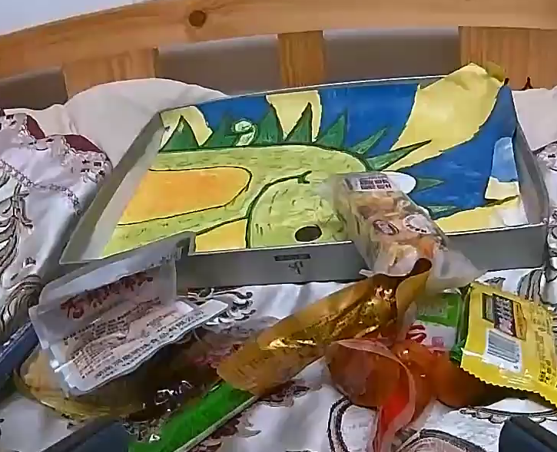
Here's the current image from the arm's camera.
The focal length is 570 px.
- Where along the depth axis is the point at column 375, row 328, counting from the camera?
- Around 25.9 centimetres
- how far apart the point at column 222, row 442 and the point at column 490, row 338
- Around 14.0 centimetres
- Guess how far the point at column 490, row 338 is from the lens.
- Around 24.0 centimetres
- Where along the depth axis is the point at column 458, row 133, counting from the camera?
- Around 50.6 centimetres
